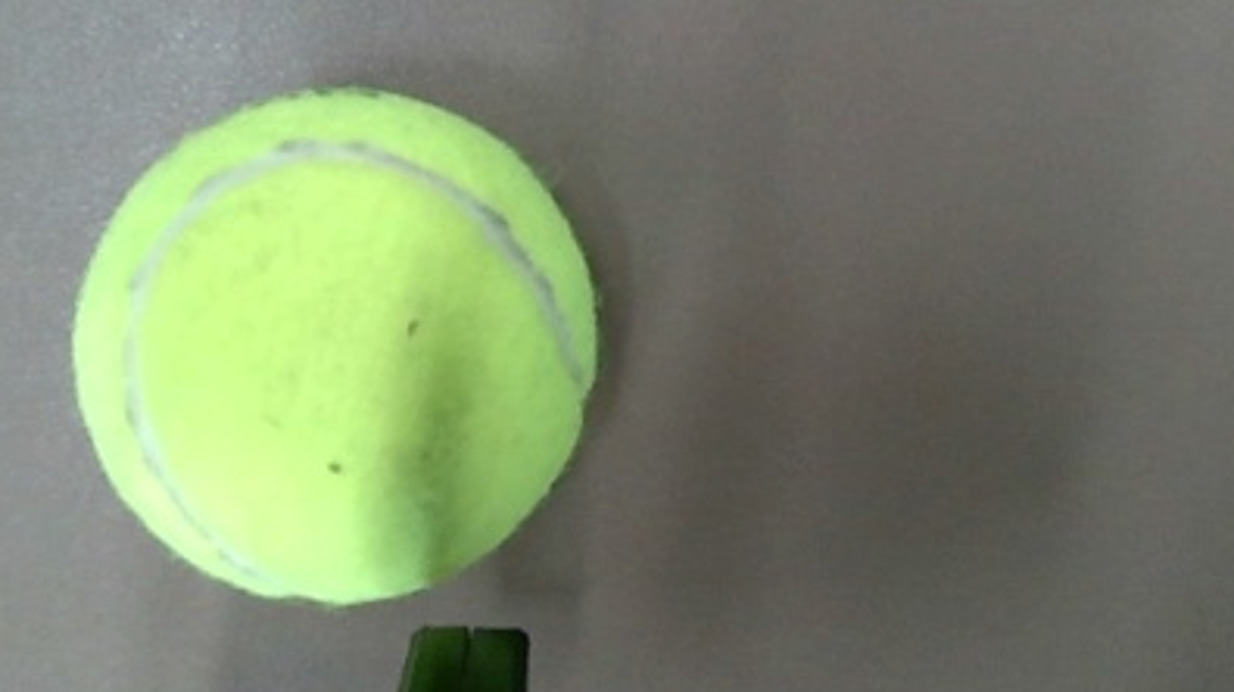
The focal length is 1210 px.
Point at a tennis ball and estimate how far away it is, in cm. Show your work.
Pixel: (334, 307)
Edge pixels: (104, 463), (567, 231)
Apparent span = √((567 − 104)² + (463 − 231)²) = 518 px
Real span ≈ 6.0 cm
Depth = focal length × real span / apparent span = 1210 × 6.0 / 518 = 14.0 cm
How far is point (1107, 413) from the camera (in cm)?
18.7
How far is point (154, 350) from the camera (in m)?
0.131
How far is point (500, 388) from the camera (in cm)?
13.8
